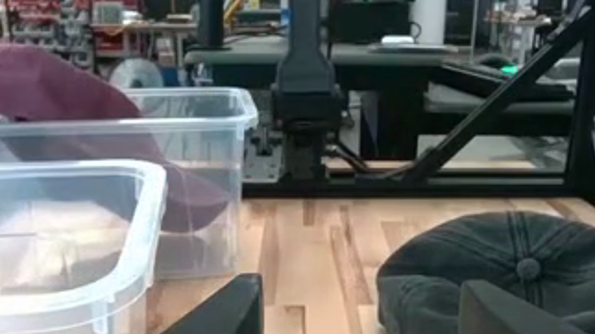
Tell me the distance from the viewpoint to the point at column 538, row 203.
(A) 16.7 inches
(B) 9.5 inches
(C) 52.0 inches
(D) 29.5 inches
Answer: D
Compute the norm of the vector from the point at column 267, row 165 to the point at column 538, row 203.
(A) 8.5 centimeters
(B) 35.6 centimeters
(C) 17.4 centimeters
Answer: B
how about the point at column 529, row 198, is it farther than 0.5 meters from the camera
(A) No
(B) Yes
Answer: B
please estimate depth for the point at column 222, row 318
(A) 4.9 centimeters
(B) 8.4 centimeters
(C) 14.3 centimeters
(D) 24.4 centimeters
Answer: B
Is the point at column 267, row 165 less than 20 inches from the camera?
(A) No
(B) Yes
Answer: A
